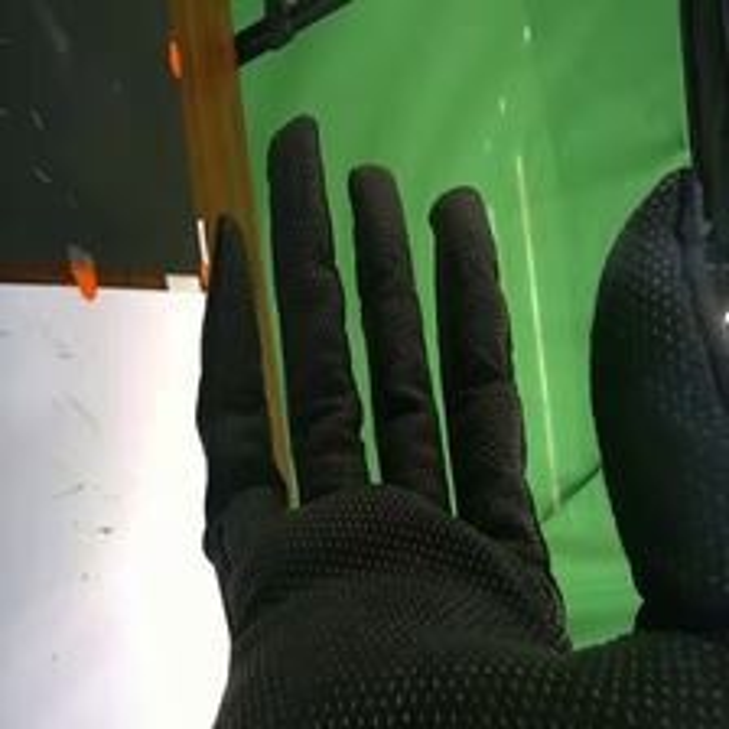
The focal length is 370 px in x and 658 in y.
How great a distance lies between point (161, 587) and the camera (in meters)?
0.264

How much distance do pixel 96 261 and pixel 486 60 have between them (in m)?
1.198

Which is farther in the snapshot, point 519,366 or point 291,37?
point 519,366

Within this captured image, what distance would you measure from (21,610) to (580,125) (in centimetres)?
135.4

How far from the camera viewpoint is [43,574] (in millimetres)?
186

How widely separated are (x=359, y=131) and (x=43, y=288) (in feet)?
3.686

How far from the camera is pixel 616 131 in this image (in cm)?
111.6

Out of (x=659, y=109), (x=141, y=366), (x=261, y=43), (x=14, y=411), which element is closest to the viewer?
(x=14, y=411)

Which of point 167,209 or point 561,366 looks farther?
point 561,366

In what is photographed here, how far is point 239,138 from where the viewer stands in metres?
0.489

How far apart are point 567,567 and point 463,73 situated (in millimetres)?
978

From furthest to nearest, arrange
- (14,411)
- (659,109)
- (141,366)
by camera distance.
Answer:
(659,109) → (141,366) → (14,411)

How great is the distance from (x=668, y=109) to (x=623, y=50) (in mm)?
164

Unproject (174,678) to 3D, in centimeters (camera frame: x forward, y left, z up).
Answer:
(26.7, 14.2, -13.0)

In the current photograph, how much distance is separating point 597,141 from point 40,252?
1.329m

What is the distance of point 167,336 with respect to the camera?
29.9 cm

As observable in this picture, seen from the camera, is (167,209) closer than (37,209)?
No

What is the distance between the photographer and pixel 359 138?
123.8 centimetres

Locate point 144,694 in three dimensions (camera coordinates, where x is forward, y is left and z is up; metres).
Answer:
(0.238, 0.146, -0.123)

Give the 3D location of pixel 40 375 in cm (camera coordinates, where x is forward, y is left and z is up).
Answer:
(19.6, 17.6, -0.4)

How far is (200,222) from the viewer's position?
36.7cm

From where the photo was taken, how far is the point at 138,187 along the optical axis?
0.951 ft

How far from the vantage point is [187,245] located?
13.40 inches
